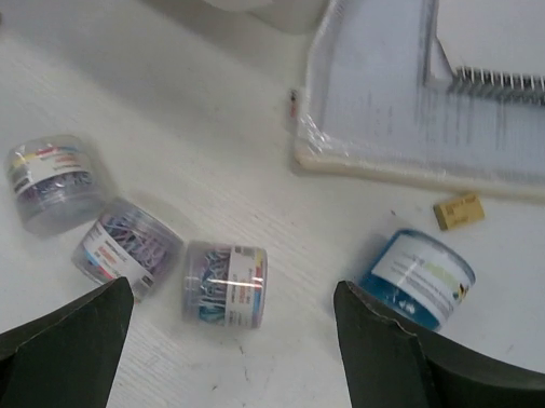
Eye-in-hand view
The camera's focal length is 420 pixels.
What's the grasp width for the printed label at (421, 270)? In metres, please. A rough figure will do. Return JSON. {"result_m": 0.04}
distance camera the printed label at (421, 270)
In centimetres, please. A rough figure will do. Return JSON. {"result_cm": 28}
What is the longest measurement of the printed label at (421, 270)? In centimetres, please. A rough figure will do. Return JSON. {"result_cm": 6}
